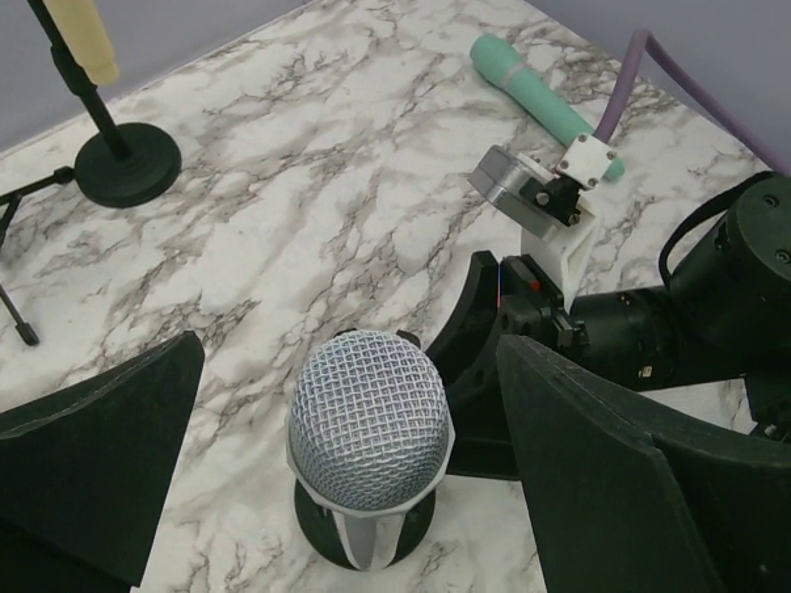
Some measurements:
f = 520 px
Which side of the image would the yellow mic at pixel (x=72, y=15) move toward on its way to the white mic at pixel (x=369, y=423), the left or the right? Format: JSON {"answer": "right"}
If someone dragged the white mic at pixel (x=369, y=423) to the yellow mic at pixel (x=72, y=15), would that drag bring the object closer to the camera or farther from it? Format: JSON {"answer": "farther"}
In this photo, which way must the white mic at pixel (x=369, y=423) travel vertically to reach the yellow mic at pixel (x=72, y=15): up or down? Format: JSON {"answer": "up"}
